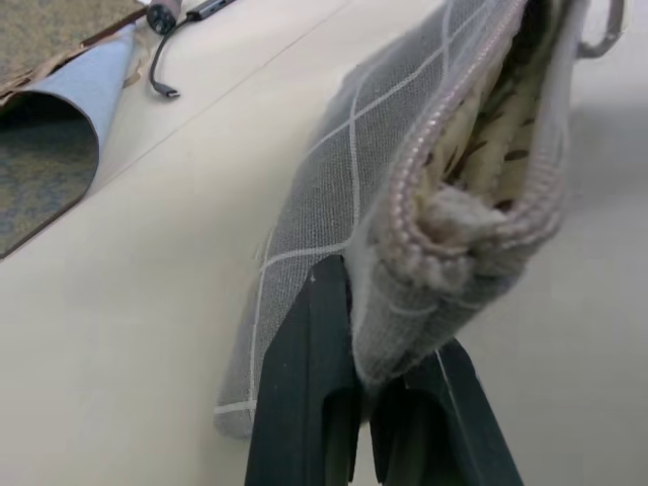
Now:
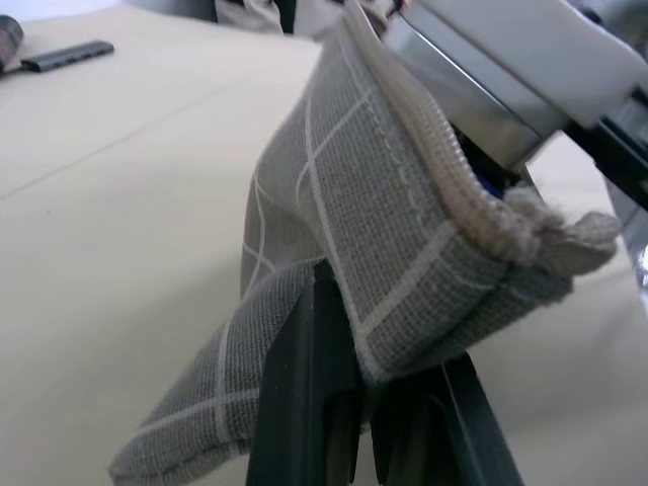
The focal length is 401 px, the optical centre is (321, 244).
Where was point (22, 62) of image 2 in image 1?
[188, 14]
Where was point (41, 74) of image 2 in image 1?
[202, 21]
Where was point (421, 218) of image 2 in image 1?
moved
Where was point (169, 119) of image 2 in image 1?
[321, 26]
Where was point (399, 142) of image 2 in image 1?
moved
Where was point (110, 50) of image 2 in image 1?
out of view
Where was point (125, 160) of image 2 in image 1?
[291, 66]
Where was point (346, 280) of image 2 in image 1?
moved
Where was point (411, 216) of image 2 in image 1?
moved
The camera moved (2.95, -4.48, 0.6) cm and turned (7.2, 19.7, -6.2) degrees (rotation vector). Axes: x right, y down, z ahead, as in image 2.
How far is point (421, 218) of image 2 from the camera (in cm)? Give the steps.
Match in image 1: it moved, so can't triangulate
Estimated depth ≈ 5.7 cm
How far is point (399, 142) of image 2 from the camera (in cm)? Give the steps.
Match in image 1: it moved, so can't triangulate
Estimated depth ≈ 6.5 cm
